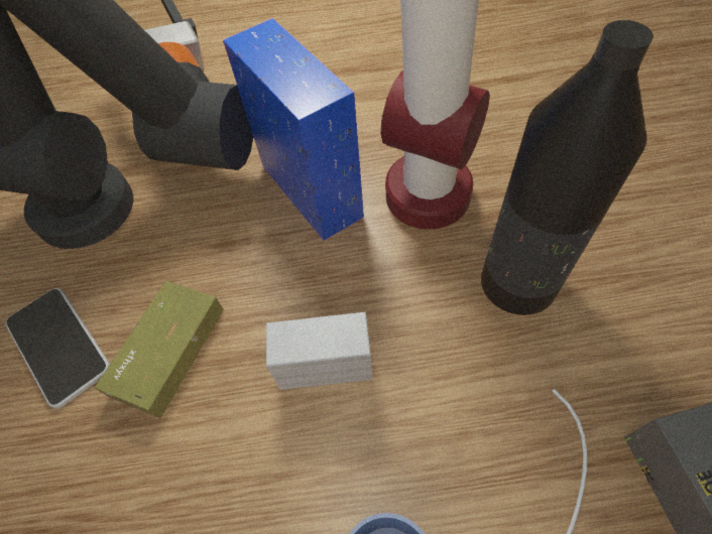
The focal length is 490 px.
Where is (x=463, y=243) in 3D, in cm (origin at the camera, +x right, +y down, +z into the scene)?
(13.5, -3.0, 61.0)

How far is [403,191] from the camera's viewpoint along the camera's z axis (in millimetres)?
616

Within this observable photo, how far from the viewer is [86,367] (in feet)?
1.78

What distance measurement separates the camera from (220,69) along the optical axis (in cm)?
83.1

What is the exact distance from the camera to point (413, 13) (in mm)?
402

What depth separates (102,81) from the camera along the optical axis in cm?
52.4

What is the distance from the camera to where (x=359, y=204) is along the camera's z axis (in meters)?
0.61

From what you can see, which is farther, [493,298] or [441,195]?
[441,195]

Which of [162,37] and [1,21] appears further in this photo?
[162,37]

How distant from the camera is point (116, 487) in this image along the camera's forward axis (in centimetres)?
48.0

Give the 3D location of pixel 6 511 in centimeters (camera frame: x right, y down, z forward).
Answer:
(-34.5, 24.2, 47.5)

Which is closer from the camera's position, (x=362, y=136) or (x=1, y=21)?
(x=1, y=21)

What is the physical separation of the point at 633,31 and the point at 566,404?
343mm

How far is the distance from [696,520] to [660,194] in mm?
398

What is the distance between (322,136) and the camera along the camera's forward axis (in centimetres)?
49.4

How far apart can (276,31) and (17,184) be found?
343 millimetres

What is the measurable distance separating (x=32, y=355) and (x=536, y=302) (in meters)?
0.57

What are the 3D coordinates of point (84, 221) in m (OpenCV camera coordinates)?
(-0.347, -0.058, 0.623)

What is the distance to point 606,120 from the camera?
339 millimetres

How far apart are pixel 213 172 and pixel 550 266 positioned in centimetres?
47.6

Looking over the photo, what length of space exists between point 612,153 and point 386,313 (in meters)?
0.29
